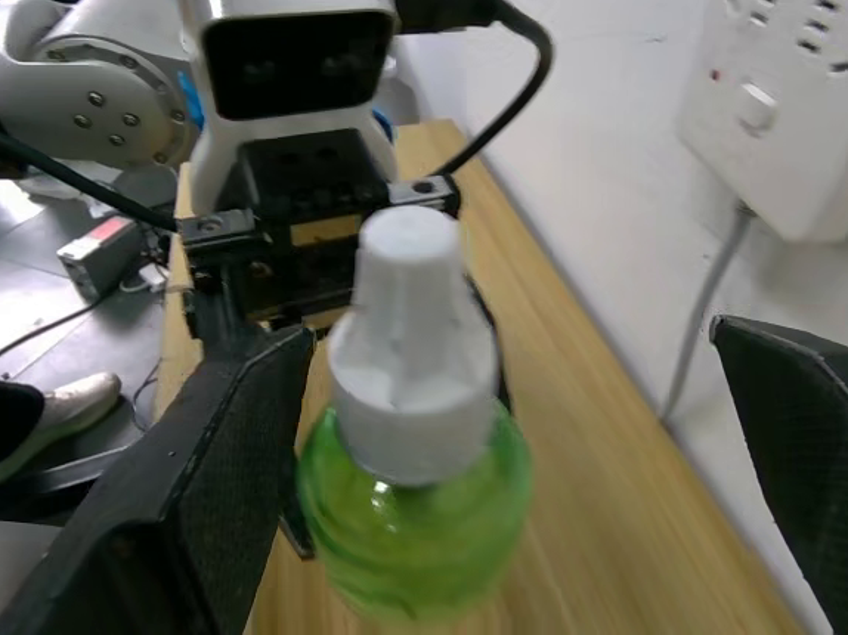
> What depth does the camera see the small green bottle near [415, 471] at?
The small green bottle near [415, 471] sits about 10 centimetres away.
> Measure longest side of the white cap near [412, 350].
About 5 centimetres, I think.
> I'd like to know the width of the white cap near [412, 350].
Something like 3 centimetres.
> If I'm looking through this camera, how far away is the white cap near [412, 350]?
The white cap near [412, 350] sits about 9 centimetres away.
